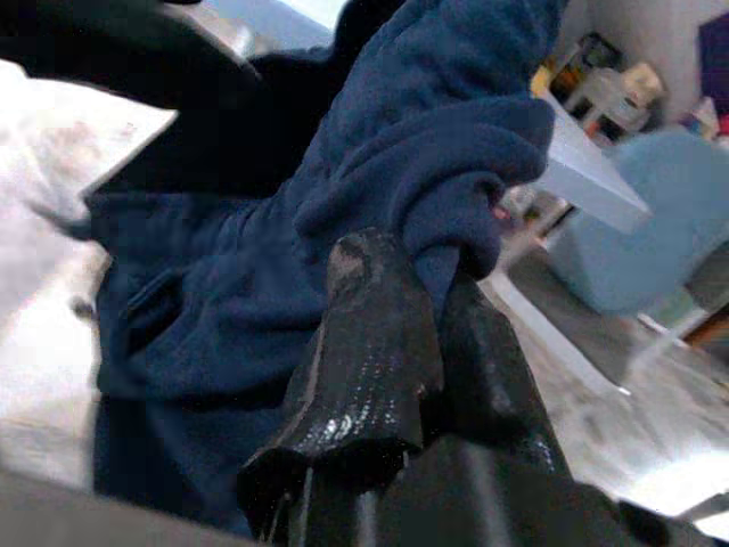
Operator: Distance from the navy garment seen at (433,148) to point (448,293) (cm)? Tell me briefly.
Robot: The real-world distance between point (448,293) and the navy garment seen at (433,148) is approximately 3.2 cm.
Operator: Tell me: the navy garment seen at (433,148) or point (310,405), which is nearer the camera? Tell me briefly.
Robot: Of the navy garment seen at (433,148) and point (310,405), the shallower in depth is point (310,405).
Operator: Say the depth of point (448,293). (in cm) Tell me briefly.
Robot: The depth of point (448,293) is 8.0 cm.
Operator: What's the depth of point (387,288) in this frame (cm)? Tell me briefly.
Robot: Point (387,288) is at a depth of 6.8 cm.
